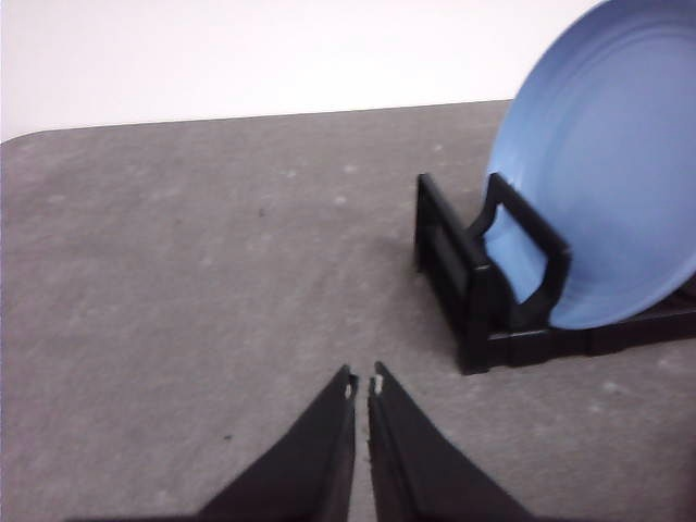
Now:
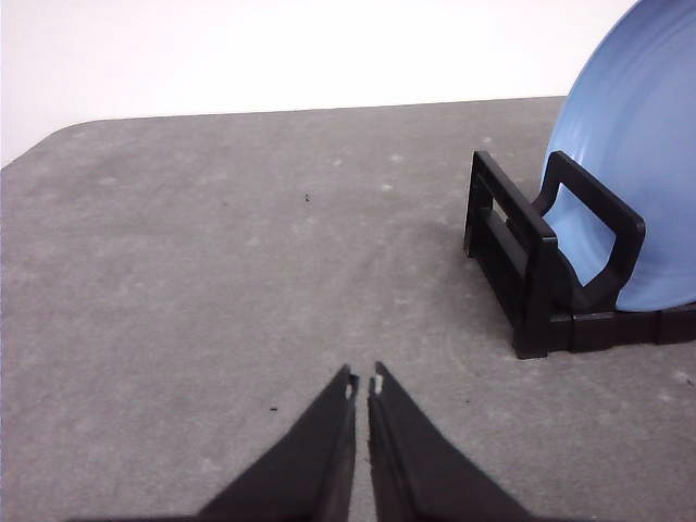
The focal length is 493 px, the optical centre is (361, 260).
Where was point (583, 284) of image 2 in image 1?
[520, 301]
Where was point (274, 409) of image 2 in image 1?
[228, 438]
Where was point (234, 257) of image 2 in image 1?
[188, 278]
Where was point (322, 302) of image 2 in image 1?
[276, 324]
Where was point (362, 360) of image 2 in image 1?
[316, 382]
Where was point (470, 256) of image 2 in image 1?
[419, 271]
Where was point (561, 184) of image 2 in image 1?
[500, 203]
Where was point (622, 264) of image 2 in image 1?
[553, 286]
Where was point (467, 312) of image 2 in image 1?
[415, 329]
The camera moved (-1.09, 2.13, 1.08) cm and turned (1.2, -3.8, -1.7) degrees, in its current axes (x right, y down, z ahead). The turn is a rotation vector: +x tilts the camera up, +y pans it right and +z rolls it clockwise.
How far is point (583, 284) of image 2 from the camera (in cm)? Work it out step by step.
Match in image 1: (520, 301)
Lens distortion: small
Without the rotation = (520, 301) rotated by (-1.2, 3.8, 1.7) degrees = (556, 318)
Shift in y = 318 - 284 = 34 px
Pixels from centre = 318 - 260 = 58 px
Depth = (focal length * move down - pixels from centre * move ahead) / shift = (493 * 2.13 - 58 * 1.08) / 34 = (1050.09 - 62.64) / 34 = 987.45 / 34 = 29.0 cm
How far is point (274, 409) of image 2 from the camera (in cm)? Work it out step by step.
Match in image 1: (228, 438)
Lens distortion: small
Without the rotation = (228, 438) rotated by (-1.2, 3.8, 1.7) degrees = (256, 443)
Shift in y = 443 - 409 = 34 px
Pixels from centre = 443 - 260 = 183 px
Depth = (focal length * move down - pixels from centre * move ahead) / shift = (493 * 2.13 - 183 * 1.08) / 34 = (1050.09 - 197.64) / 34 = 852.45 / 34 = 25.1 cm
